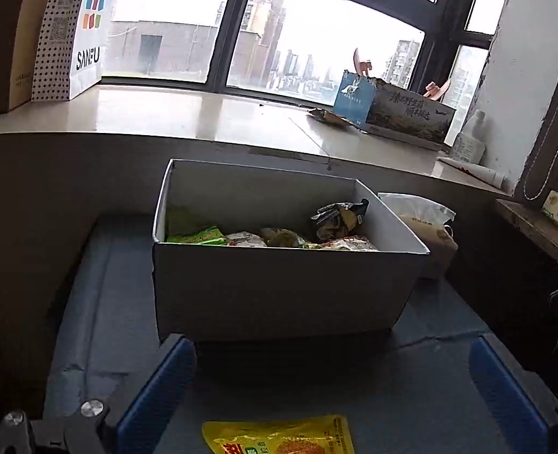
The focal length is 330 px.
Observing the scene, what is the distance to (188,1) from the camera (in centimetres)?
83.0

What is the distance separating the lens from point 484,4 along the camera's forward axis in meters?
0.83

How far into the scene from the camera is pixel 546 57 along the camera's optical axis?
1.916 feet

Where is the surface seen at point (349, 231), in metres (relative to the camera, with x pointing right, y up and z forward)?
(0.101, -0.006, 0.470)

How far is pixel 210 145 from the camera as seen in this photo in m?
0.51

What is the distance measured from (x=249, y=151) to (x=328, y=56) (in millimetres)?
702

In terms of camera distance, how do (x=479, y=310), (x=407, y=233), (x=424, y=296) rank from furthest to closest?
(x=479, y=310) → (x=424, y=296) → (x=407, y=233)

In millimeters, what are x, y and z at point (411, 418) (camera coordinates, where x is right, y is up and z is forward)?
(129, -196, 279)

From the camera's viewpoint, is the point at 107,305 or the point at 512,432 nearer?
the point at 512,432

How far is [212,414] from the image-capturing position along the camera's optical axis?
257 mm

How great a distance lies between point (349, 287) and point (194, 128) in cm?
38.7

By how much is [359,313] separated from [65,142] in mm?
499

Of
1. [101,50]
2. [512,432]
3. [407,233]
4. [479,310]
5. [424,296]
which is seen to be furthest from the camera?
[479,310]

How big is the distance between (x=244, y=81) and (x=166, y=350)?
1.05 meters

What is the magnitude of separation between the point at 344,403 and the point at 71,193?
0.51 m

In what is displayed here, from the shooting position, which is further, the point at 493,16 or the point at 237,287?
the point at 493,16

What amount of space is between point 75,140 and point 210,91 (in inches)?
23.67

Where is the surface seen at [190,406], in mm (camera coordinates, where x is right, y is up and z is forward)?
(-85, -158, 260)

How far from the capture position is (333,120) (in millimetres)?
839

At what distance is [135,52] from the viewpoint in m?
0.88

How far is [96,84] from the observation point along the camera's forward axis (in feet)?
2.75

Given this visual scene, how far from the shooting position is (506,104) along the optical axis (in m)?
0.74

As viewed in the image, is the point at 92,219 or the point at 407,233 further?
the point at 92,219
